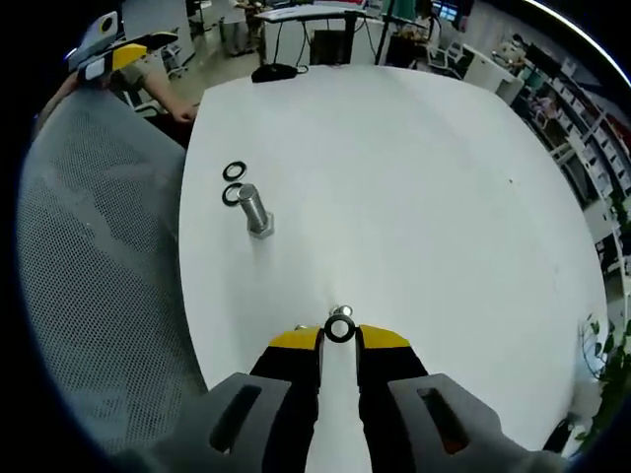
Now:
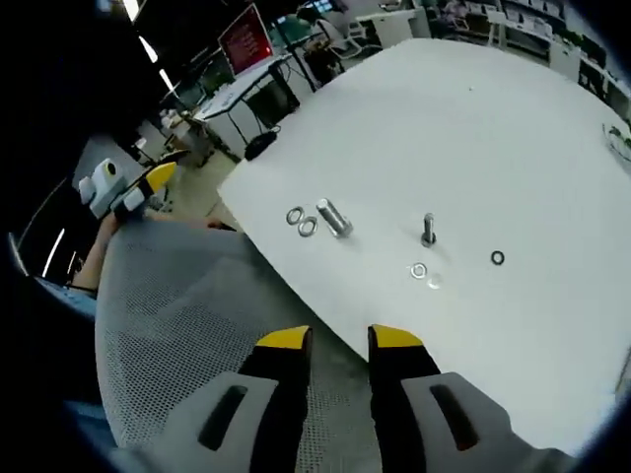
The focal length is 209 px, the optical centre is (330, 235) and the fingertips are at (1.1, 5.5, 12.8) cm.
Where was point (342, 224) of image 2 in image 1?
[263, 222]
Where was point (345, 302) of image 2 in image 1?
[211, 306]
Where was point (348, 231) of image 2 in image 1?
[266, 233]
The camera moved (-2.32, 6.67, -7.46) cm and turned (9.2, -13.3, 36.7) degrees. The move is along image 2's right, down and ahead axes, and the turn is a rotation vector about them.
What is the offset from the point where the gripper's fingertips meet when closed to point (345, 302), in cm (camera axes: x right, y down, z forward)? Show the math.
Match in image 1: (211, 306)
Lens distortion: too large to triangulate
Depth ≈ 25.9 cm
Right of the camera ≈ 1.9 cm
Down from the camera ≈ 8.7 cm
From the fingertips = (right, down, depth) - fingertips = (1.9, 8.7, 25.9) - (1.1, 5.5, 12.8) = (0.8, 3.2, 13.1) cm
Would closing now pinch that exact spot? no
